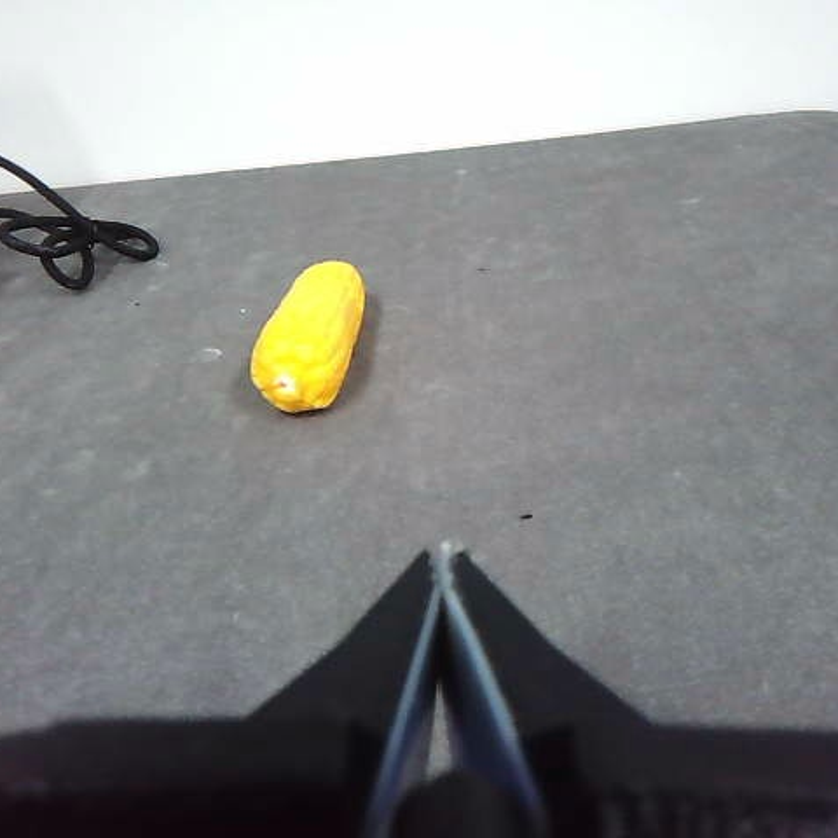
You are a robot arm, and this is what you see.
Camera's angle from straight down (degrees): 56 degrees
